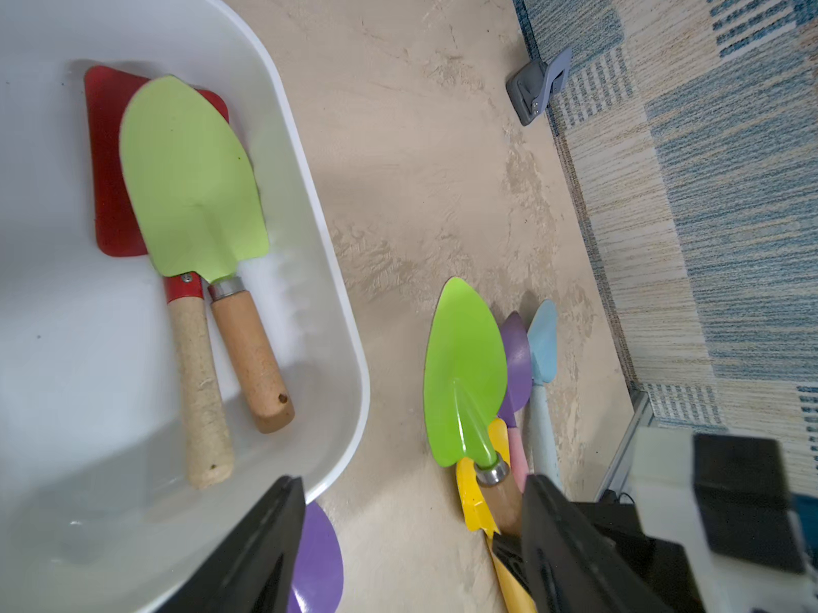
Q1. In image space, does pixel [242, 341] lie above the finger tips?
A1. Yes.

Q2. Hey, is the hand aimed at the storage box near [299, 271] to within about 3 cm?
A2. No.

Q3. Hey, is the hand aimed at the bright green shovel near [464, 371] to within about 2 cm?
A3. No.

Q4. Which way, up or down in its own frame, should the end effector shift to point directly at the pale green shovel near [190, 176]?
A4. For pointing at the pale green shovel near [190, 176], the required vertical shift in gripper coordinates is up.

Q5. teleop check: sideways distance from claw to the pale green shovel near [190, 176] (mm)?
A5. Estimate: 121 mm to the left.

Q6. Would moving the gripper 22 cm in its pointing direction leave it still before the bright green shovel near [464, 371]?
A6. No.

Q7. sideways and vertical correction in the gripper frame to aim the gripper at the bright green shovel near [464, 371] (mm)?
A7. You'd move 29 mm to the right and 39 mm down.

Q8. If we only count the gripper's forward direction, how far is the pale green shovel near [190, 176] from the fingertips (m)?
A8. The pale green shovel near [190, 176]: 0.131 m.

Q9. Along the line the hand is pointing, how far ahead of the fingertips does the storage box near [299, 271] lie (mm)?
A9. I'd say 140 mm.

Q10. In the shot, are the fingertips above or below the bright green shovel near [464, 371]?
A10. In the shot, the fingertips are below the bright green shovel near [464, 371].

